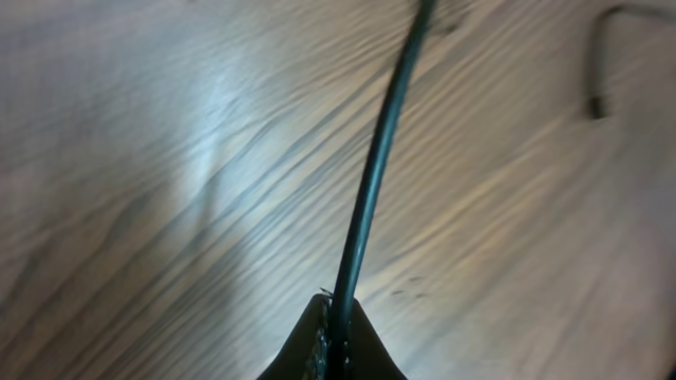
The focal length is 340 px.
- Tell me which of the spot at [563, 268] and the spot at [374, 226] is more distant from the lens.
1. the spot at [374, 226]
2. the spot at [563, 268]
- 2
- Is the spot at [469, 349] more in the foreground than the spot at [61, 191]?
1. Yes
2. No
- 2
- Compute the depth of the spot at [181, 278] in camera coordinates.
1. 13.2 in
2. 24.1 in
3. 7.2 in
4. 4.0 in
- 3
- Tell me the distance from the viewpoint to the spot at [47, 48].
1. 6.2 in
2. 3.6 in
3. 2.1 in
4. 1.2 in
- 1
